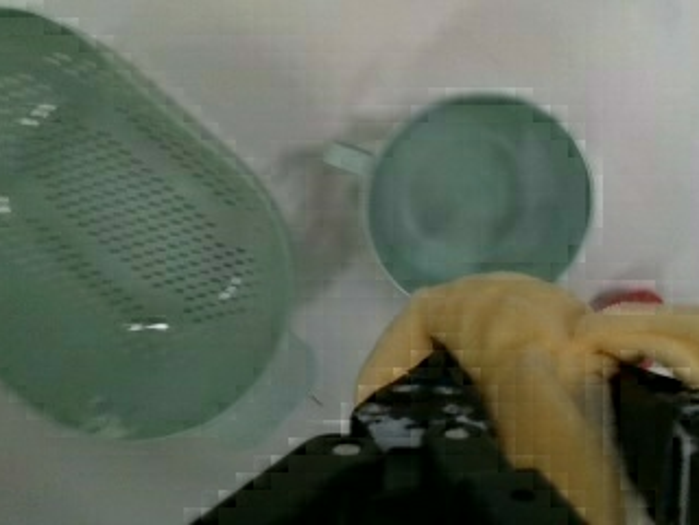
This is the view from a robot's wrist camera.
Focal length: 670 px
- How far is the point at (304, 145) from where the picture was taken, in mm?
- 445 mm
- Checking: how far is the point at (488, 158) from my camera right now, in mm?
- 420 mm
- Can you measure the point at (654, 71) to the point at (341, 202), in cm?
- 22.3 cm
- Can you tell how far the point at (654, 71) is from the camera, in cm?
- 43.1 cm
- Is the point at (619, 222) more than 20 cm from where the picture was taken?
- yes
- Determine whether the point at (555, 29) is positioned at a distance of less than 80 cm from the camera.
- yes
